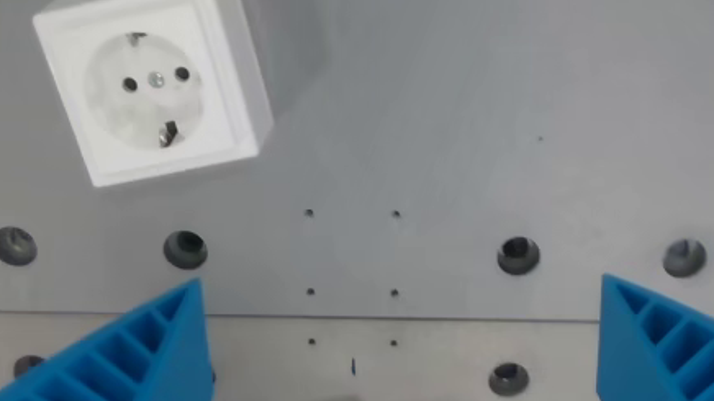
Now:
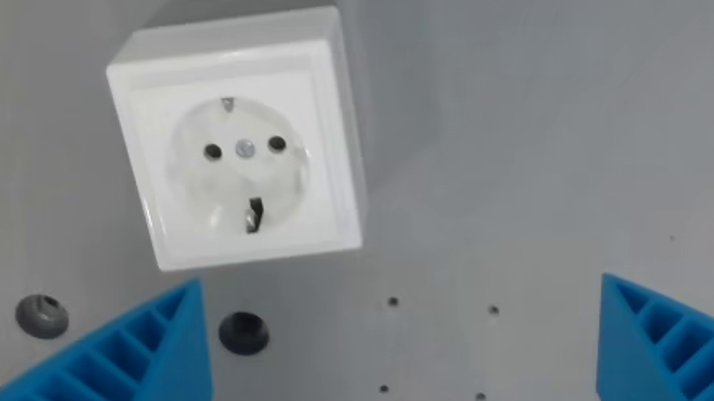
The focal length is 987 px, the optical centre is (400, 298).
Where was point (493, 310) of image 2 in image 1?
[395, 214]
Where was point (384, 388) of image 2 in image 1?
[310, 291]
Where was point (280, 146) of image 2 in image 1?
[185, 76]
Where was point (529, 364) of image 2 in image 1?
[433, 260]
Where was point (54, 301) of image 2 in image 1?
[25, 235]
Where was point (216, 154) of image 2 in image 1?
[133, 86]
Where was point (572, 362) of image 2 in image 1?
[469, 256]
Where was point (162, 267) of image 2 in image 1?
[96, 184]
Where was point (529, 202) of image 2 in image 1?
[413, 116]
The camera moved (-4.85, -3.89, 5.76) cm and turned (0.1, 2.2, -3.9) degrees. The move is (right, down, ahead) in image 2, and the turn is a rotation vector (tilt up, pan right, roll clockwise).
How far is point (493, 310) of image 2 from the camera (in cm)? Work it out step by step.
Match in image 1: (395, 214)
Lens distortion: small
Corrected for the turn = (395, 214) rotated by (-0.1, -2.2, 3.9) degrees = (363, 214)
Parallax in x = 363 - 493 = -130 px
Pixels from centre = 363 - 400 = -37 px
Depth = (focal length * move right - pixels from centre * move ahead) / parallax = (987 * (-4.85) - (-37) * 5.76) / (-130) = (-4786.95 - (-213.12)) / (-130) = -4573.83 / (-130) = 35.2 cm
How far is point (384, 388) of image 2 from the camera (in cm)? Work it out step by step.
Match in image 1: (310, 291)
Lens distortion: small
Corrected for the turn = (310, 291) rotated by (-0.1, -2.2, 3.9) degrees = (272, 285)
Parallax in x = 272 - 384 = -112 px
Pixels from centre = 272 - 400 = -128 px
Depth = (focal length * move right - pixels from centre * move ahead) / parallax = (987 * (-4.85) - (-128) * 5.76) / (-112) = (-4786.95 - (-737.28)) / (-112) = -4049.67 / (-112) = 36.2 cm
